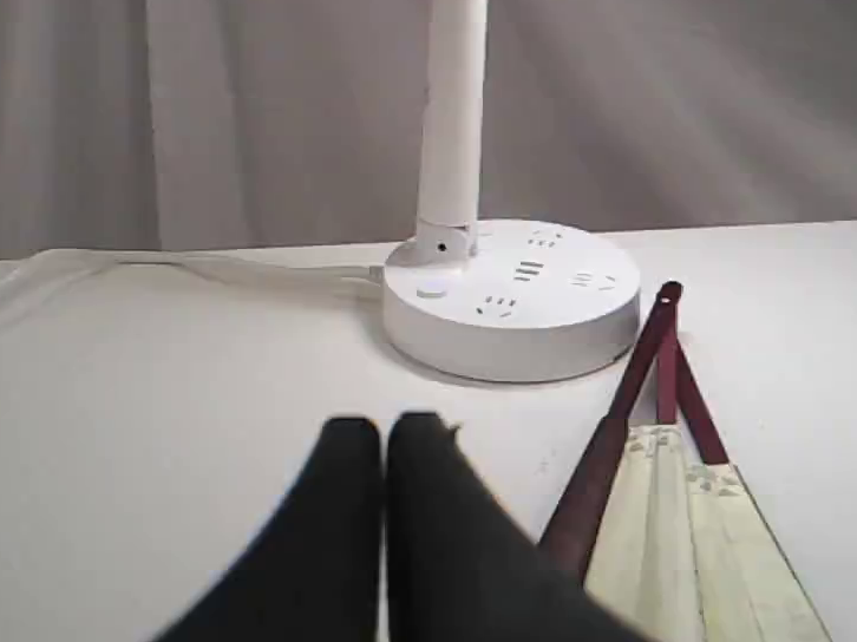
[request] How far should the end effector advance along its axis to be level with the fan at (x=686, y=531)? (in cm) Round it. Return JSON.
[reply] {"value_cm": 26}
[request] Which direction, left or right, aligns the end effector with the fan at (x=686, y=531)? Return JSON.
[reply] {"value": "right"}
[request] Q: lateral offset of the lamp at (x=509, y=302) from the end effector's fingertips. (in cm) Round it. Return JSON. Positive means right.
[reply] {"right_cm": 8}
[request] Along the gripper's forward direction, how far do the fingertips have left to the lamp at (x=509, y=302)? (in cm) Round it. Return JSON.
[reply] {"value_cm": 41}
